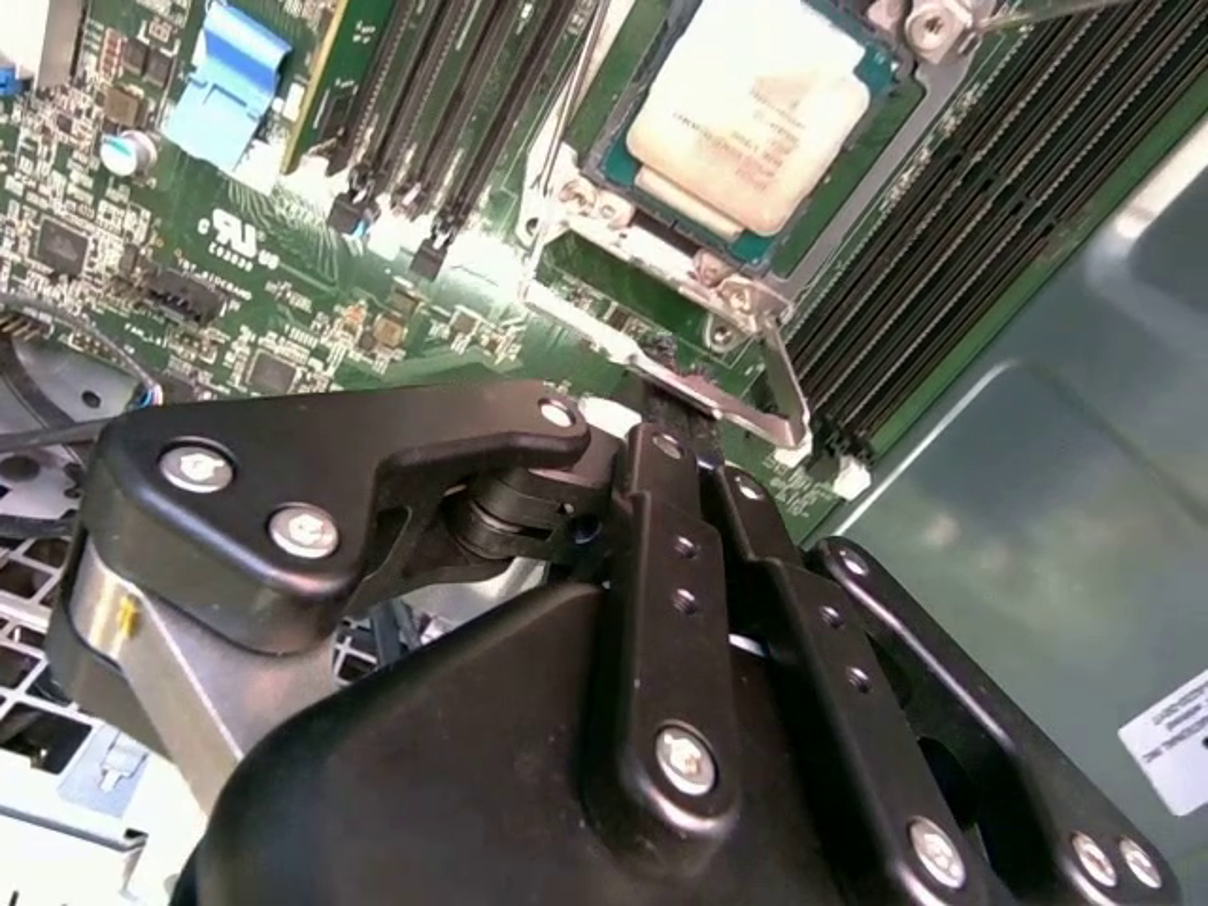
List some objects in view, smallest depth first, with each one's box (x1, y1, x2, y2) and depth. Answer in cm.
black memory slot: [368, 0, 476, 187]; 16.3 cm
blue plastic clip: [164, 4, 291, 172]; 16.5 cm
black memory slot: [836, 8, 1208, 434]; 16.7 cm
black memory slot: [327, 0, 417, 174]; 16.7 cm
small cylindrical capacitor: [100, 130, 159, 177]; 16.9 cm
black memory slot: [394, 0, 527, 215]; 17.5 cm
black memory slot: [814, 42, 1123, 411]; 17.7 cm
black memory slot: [438, 0, 576, 232]; 17.8 cm
green circuit board: [0, 0, 1029, 538]; 19.7 cm

